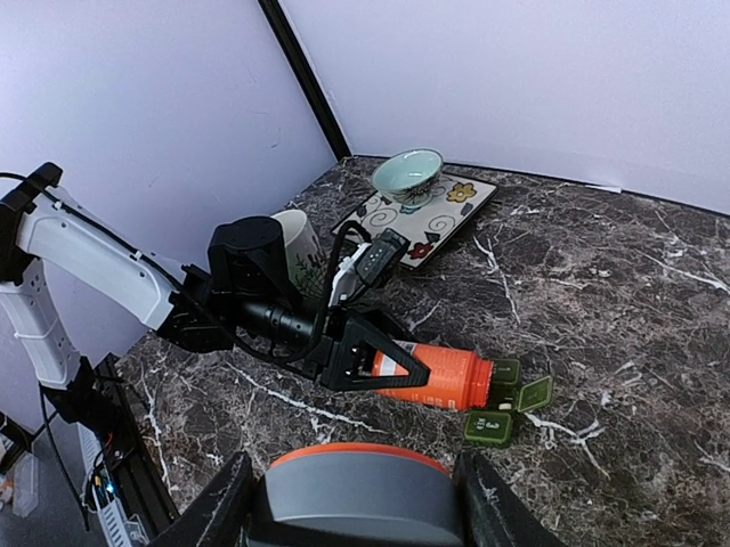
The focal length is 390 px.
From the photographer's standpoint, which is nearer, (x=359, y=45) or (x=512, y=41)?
(x=512, y=41)

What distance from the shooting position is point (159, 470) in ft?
1.43

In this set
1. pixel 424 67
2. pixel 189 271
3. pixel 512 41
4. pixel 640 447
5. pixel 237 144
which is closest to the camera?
pixel 640 447

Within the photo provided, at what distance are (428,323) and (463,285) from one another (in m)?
0.07

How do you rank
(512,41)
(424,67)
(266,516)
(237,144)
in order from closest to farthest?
(266,516) → (512,41) → (424,67) → (237,144)

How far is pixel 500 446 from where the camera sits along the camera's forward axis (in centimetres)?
30.9

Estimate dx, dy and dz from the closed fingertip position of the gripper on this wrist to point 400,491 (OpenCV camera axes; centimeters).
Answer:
(0.9, -0.9, -2.5)

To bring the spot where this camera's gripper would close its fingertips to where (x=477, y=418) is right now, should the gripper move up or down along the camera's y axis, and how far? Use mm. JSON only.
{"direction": "down", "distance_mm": 77}

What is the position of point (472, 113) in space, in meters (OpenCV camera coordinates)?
(0.205, -0.280, 0.618)

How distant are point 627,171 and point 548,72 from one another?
0.622 ft

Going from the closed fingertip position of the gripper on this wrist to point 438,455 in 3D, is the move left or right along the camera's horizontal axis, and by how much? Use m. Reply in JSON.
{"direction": "right", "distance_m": 0.079}

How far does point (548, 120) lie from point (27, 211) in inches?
26.59

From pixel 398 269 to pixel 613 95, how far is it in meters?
0.40

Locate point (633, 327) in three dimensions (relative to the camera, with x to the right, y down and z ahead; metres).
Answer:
(0.292, 0.055, 0.335)

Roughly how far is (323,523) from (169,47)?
82.7cm

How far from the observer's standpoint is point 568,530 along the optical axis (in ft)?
0.77

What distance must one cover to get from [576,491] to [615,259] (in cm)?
28.2

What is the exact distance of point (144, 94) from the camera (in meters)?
0.62

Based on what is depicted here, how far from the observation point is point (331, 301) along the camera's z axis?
35.0 centimetres

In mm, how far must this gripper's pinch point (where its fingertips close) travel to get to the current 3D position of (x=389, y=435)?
300

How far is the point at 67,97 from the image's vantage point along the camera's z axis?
1.714ft

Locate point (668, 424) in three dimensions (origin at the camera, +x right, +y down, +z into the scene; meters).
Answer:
(0.280, 0.134, 0.252)

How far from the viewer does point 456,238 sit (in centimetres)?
54.6

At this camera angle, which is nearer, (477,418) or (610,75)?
(477,418)

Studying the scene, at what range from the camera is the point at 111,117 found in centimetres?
59.1

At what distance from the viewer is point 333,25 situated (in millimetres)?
676
